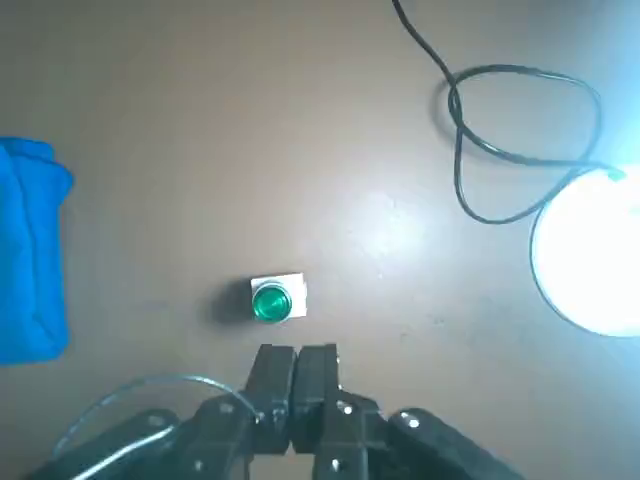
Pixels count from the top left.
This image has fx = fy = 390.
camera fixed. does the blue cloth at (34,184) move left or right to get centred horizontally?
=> right
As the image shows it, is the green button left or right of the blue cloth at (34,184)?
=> right
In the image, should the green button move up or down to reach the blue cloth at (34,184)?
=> up
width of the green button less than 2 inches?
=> yes
